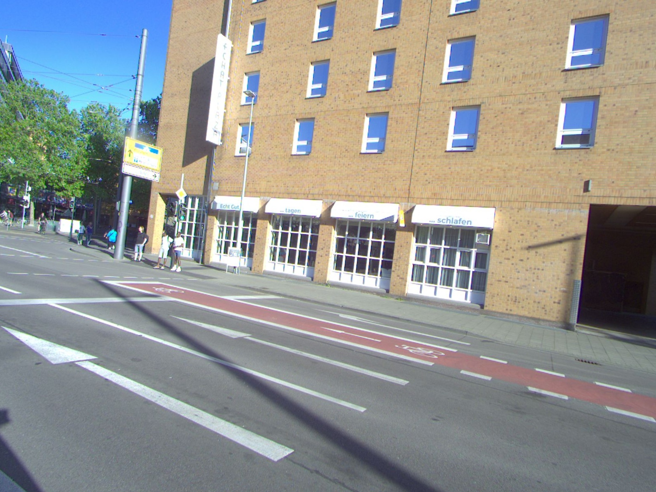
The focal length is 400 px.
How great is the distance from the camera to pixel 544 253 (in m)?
15.0

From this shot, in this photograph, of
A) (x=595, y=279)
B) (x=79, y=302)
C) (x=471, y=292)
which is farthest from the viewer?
(x=595, y=279)

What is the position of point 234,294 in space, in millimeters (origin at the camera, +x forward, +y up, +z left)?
(13338, -1554, 3116)

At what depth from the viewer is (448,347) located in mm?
9077

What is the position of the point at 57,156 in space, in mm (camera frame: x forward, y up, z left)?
(55837, 12218, 38109)

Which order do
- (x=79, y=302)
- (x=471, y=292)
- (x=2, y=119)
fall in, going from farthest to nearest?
(x=2, y=119) → (x=471, y=292) → (x=79, y=302)

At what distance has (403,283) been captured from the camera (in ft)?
57.1

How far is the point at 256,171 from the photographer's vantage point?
71.2ft

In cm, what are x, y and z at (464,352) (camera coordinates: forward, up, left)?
(874, -220, -293)

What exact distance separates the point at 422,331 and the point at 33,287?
9.66m

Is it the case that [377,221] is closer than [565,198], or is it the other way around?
[565,198]

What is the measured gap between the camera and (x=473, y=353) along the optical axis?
8.82 metres

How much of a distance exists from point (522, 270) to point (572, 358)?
5.64 meters

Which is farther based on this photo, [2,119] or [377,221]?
[2,119]

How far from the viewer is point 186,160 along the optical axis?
2464 centimetres

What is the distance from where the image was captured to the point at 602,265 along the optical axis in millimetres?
28022

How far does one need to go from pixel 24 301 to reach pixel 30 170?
57688 mm

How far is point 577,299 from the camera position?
14379 millimetres

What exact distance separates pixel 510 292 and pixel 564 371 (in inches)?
294

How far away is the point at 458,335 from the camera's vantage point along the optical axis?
36.9 feet

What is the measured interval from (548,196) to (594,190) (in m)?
1.38

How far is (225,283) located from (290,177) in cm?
674

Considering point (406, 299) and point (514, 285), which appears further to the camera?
point (406, 299)
